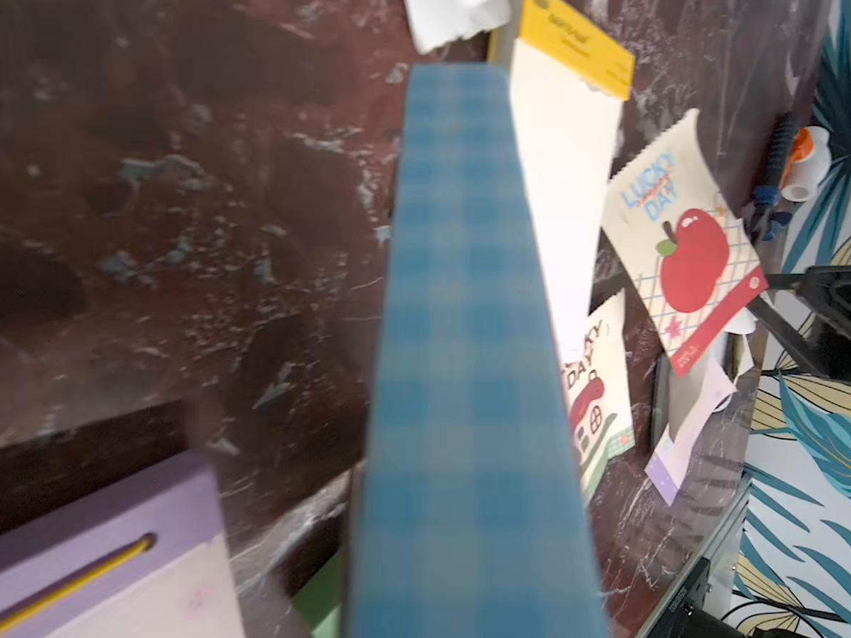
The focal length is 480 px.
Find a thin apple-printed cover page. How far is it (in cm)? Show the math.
Position in the image: (674, 231)
Edges: (642, 150), (717, 334)
Span in the image = sqrt((717 - 642)^2 + (334 - 150)^2) = 199 px
Physical span ≈ 11.9 cm
Depth = focal length * physical span / span in the image = 480 * 11.9 / 199 = 28.7 cm
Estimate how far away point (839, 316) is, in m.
0.255
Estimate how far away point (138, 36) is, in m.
0.111
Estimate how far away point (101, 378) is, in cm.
11.8
